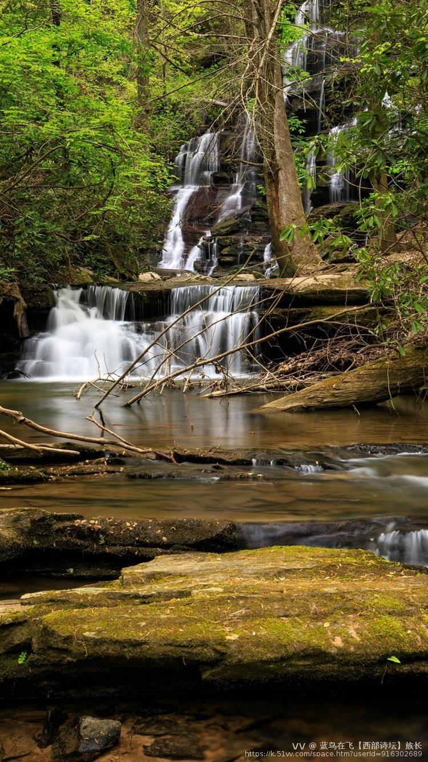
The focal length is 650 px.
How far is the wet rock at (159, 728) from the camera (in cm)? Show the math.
Endpoints: (132, 727), (180, 727)
Physical size: about 19.8 cm
Size in pixels = 180 - 132 = 48 px
Depth = focal length * physical size / size in pixels = 650 * 19.8 / 48 = 268.1 cm
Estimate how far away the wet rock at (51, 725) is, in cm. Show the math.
Endpoints: (60, 709), (39, 747)
Physical size: about 17.6 cm
Size in pixels = sqrt((60 - 39)^2 + (747 - 709)^2) = 43 px
Depth = focal length * physical size / size in pixels = 650 * 17.6 / 43 = 266.0 cm
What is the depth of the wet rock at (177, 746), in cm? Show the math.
Endpoints: (143, 747), (203, 747)
Physical size: about 23.3 cm
Size in pixels = 203 - 143 = 60 px
Depth = focal length * physical size / size in pixels = 650 * 23.3 / 60 = 252.4 cm
